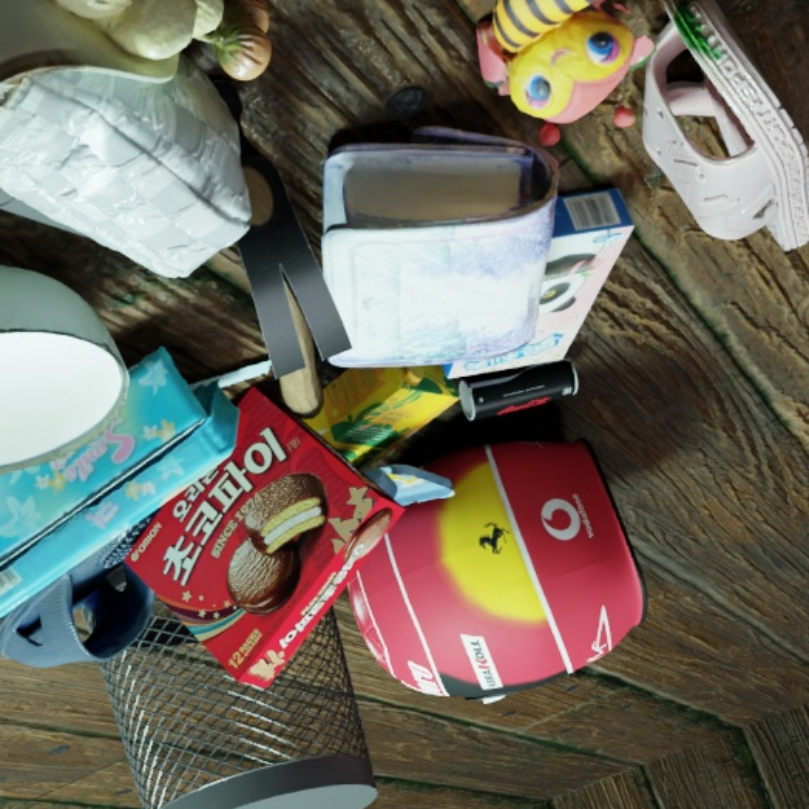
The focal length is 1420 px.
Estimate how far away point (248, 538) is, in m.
0.94
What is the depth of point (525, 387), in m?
1.02
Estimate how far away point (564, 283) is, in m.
0.89
